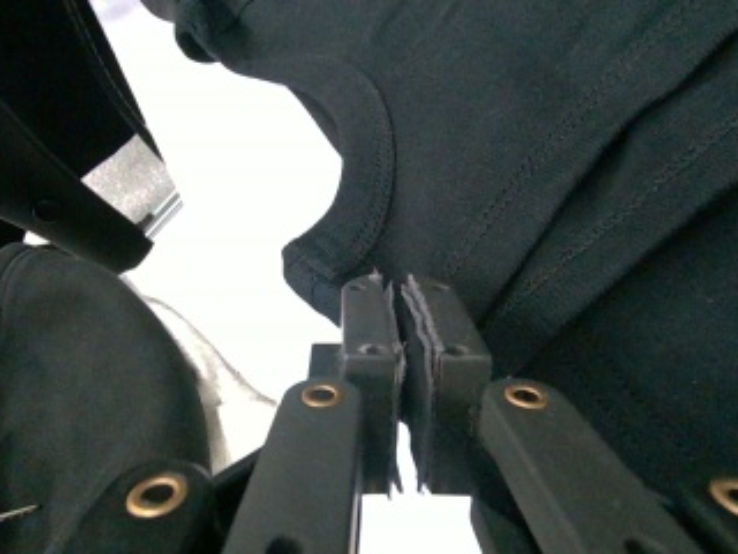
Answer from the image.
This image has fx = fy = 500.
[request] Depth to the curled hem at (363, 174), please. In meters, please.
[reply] 0.157 m
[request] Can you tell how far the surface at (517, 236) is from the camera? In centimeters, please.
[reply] 12.8 cm
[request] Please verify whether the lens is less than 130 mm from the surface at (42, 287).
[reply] nope
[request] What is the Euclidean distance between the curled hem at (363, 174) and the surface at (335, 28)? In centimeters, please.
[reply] 6.5 cm
